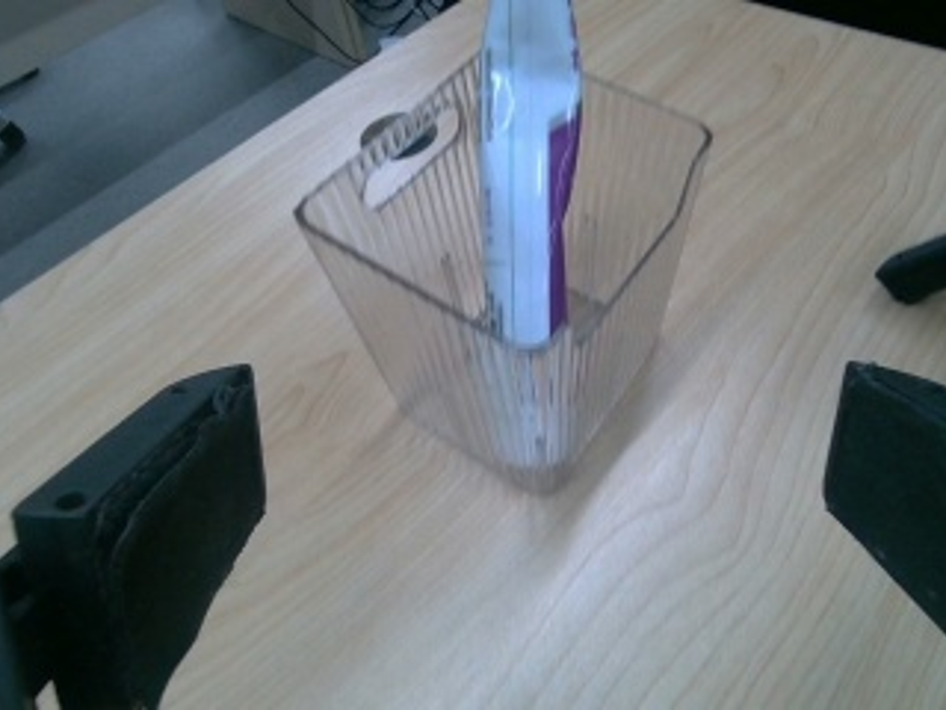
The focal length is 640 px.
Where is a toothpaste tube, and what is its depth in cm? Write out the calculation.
Pixel: (530, 72)
Edges: (483, 174), (572, 174)
Size in the image = 572 - 483 = 89 px
Physical size: about 3.0 cm
Depth = focal length * physical size / size in the image = 640 * 3.0 / 89 = 21.6 cm
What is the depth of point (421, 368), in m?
0.219
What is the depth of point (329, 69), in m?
1.596
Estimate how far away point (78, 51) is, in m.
1.823
